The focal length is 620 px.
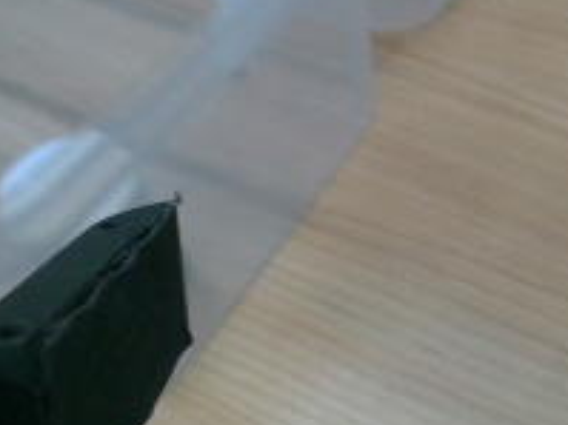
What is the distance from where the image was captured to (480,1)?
0.30 meters

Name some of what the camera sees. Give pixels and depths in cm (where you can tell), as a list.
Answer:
- box wall [275, 135]: 22.0 cm
- cap [52, 164]

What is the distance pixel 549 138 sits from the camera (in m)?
0.24

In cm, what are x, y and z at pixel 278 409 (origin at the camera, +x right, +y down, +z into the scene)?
(-0.1, 6.1, 19.8)

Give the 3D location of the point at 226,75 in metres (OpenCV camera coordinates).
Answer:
(-0.013, -0.035, 0.160)

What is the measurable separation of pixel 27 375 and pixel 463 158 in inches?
8.15

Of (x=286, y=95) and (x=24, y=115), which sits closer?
(x=286, y=95)

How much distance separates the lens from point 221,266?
0.22 m

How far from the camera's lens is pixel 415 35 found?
297 mm

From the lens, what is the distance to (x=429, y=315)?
0.21 metres

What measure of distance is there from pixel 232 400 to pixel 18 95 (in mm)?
192

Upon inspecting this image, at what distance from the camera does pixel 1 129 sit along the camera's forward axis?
30.2 cm

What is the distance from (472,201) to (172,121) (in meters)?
0.13

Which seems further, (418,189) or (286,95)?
(418,189)

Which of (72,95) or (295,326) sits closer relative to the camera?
(295,326)

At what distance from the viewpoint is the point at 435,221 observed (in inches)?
9.01

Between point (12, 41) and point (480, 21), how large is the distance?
0.24 meters

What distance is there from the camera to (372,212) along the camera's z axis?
237mm
